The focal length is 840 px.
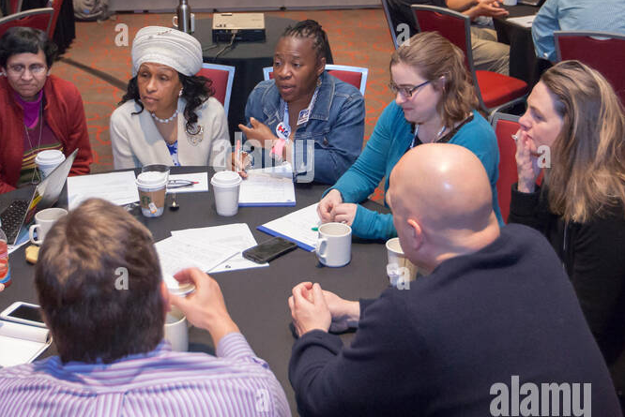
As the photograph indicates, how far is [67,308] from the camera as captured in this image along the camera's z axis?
52.9 inches

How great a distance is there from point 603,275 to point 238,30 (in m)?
3.36

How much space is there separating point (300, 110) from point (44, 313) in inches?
86.4

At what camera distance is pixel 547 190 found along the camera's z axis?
2.30 meters

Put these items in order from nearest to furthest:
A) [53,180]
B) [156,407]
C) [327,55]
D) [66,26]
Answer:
[156,407] < [53,180] < [327,55] < [66,26]

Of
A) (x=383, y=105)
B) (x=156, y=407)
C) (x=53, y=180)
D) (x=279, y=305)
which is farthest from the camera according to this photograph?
(x=383, y=105)

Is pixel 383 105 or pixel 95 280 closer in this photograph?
pixel 95 280

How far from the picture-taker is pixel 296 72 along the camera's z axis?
333 cm

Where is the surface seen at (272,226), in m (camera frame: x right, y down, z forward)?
(-0.12, 0.05, 2.52)

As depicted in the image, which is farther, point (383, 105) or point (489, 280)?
point (383, 105)

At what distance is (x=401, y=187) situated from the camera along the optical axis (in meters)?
1.73

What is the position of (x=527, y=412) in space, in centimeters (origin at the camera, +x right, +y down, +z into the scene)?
(37, 35, 147)

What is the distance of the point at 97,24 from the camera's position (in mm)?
9810

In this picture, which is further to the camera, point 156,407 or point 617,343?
point 617,343

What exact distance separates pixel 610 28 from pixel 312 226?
9.78 feet

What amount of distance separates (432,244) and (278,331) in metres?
0.45

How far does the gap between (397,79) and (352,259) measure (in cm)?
76

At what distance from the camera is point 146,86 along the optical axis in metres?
3.24

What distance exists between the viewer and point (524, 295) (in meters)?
1.55

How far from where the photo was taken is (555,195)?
2.24 meters

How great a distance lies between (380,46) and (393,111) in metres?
5.72

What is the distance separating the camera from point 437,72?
277cm

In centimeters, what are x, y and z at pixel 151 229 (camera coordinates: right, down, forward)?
(-49, 6, 250)
